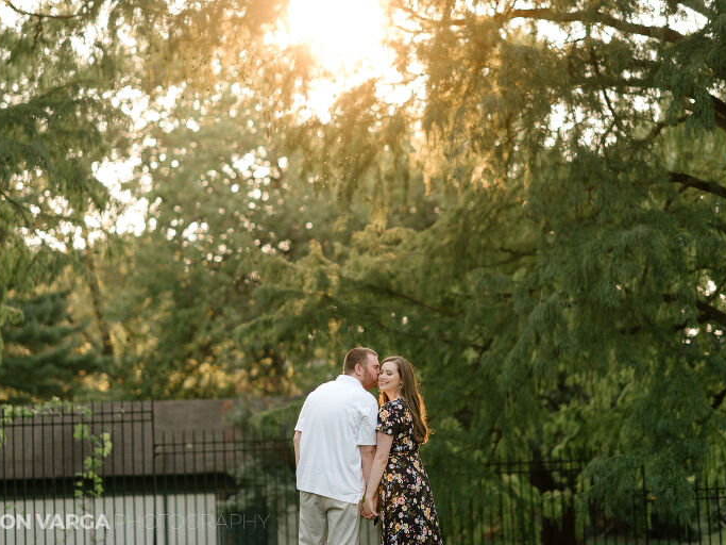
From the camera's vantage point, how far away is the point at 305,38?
999 cm

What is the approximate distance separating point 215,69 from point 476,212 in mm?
3744

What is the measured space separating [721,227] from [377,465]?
525cm

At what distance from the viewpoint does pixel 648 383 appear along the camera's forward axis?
10466 mm

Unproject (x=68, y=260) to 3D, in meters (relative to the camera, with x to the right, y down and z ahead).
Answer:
(-3.56, -0.15, 11.42)

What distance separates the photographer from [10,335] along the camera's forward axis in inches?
1001

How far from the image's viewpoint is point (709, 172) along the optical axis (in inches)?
475

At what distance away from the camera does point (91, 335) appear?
3333cm

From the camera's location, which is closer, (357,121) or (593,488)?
(593,488)

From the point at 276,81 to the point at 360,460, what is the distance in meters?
5.81

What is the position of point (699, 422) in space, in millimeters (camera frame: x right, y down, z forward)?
(3219, 1427, 9147)

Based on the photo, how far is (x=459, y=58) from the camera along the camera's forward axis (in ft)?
31.0

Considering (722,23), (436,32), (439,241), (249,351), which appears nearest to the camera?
(722,23)

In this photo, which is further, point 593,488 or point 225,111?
point 225,111

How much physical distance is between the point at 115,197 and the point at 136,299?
14.5 metres

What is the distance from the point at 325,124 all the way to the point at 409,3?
68.8 inches

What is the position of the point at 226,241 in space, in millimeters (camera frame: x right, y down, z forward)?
(-3495, -805, 24361)

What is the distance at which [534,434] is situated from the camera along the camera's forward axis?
40.5ft

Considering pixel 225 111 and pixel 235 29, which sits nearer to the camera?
pixel 235 29

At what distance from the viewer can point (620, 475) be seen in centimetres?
890

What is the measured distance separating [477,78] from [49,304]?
64.7 feet

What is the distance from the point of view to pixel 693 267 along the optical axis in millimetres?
10648

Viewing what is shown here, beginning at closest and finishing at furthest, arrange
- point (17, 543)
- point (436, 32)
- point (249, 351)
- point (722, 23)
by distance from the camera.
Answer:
point (722, 23)
point (436, 32)
point (17, 543)
point (249, 351)
